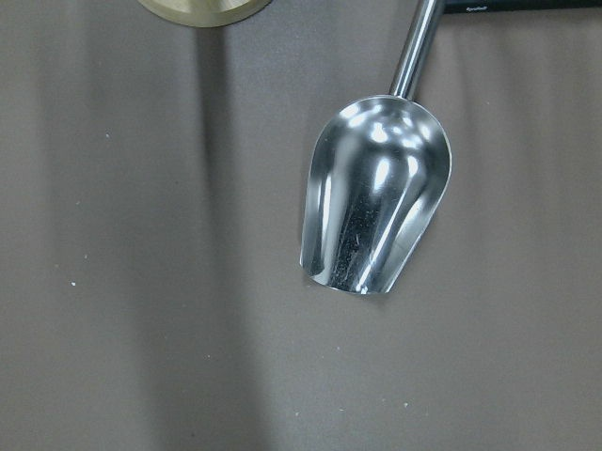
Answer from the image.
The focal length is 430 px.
real distance the spot at <146, 107> to the spot at <396, 62>: 19.8 centimeters
dist the spot at <388, 313> to the spot at <504, 284>: 9.4 centimeters
the spot at <388, 313> depth from viewpoint: 34.0 centimeters
measured depth of the spot at <146, 107>: 33.8 centimeters
lens-to-spot at <288, 229> distance: 33.9 centimeters
measured depth of the spot at <504, 284>: 34.0 centimeters
